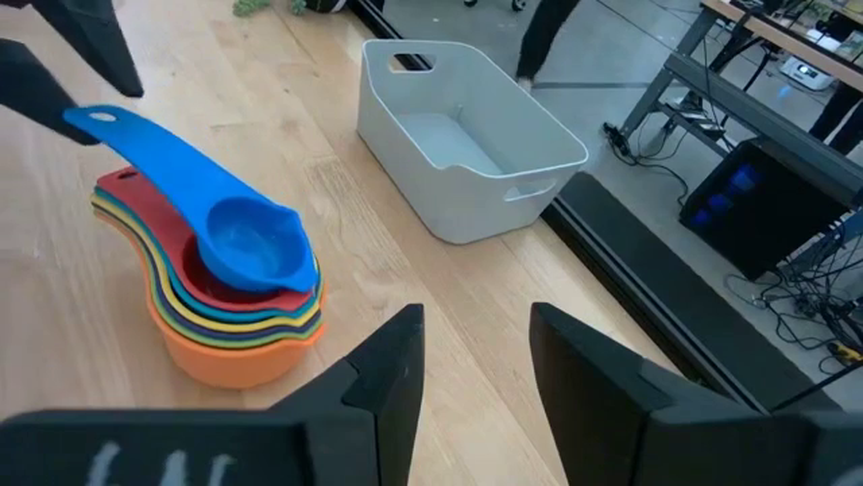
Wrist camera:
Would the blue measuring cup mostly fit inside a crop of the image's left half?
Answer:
yes
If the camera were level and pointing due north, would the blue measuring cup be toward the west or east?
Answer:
west
